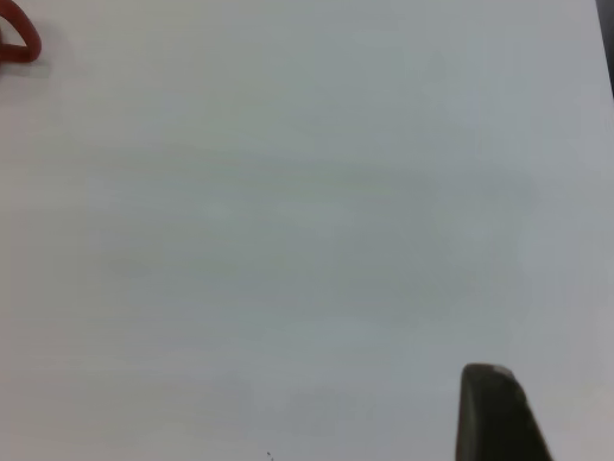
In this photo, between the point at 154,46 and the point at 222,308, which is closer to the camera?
the point at 222,308

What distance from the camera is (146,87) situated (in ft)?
1.87

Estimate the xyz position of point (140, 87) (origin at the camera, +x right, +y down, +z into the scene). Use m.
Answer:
(-0.131, -0.113, 0.569)

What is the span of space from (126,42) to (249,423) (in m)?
0.32

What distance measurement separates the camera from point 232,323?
0.49m

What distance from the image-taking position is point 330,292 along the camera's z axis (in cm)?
50.0

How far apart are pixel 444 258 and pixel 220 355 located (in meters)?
0.17

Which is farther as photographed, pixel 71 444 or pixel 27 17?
pixel 27 17

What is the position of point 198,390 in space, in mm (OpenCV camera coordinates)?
(-69, 103, 467)

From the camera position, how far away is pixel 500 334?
49.2cm

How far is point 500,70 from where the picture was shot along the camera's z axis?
59.1 cm

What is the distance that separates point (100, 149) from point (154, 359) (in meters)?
0.17

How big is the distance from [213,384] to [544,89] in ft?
1.15

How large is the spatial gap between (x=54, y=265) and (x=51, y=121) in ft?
0.39

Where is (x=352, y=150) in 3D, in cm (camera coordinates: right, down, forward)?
(3.5, -6.2, 55.1)

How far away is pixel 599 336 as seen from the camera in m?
0.49

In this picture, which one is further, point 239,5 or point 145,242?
point 239,5

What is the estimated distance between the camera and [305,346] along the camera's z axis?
18.99 inches

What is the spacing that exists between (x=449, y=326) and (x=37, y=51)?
1.228 ft

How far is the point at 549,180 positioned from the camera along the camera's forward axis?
547mm

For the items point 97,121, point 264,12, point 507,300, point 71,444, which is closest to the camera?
point 71,444

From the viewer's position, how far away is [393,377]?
0.48 meters

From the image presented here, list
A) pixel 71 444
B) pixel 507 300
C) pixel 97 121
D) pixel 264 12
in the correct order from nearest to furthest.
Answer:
pixel 71 444 < pixel 507 300 < pixel 97 121 < pixel 264 12
